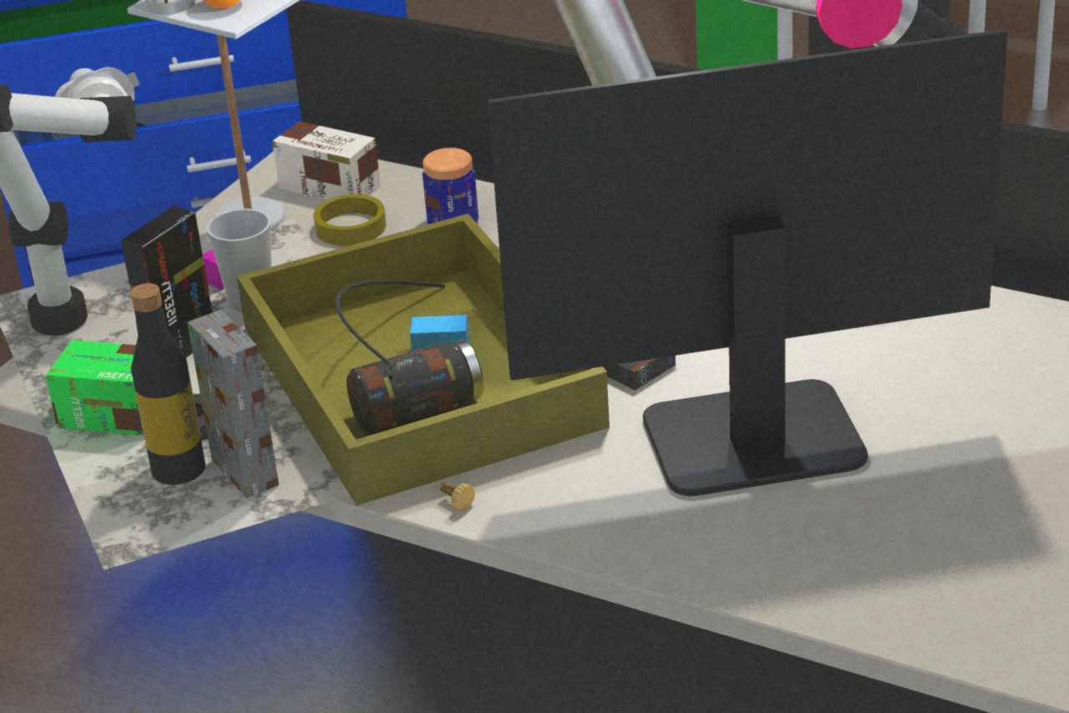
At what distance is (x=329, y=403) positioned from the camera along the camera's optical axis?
232.6 cm

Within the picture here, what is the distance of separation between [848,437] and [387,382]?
508 mm

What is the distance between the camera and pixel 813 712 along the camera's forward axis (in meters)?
2.89

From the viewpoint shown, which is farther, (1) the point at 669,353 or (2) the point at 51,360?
(2) the point at 51,360

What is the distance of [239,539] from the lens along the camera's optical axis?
328.5 centimetres

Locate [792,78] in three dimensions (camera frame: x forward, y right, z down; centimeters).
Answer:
(211.4, 25.5, -27.4)

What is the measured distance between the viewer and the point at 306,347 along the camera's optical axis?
255.6cm

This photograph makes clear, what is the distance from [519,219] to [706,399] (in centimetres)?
37.9

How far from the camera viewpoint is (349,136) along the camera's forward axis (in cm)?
285.3

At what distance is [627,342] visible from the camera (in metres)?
2.25

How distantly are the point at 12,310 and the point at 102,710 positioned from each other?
2.070 feet

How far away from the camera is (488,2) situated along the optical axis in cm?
489.6

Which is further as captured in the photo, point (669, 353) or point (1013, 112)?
point (1013, 112)

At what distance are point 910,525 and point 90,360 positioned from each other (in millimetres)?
934

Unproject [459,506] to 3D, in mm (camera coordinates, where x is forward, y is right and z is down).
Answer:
(2267, -79, 158)

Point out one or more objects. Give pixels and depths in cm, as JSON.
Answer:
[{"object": "bottle", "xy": [164, 394], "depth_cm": 228.1}]

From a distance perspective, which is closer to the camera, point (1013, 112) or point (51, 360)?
point (51, 360)

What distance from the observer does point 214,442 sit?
7.699ft
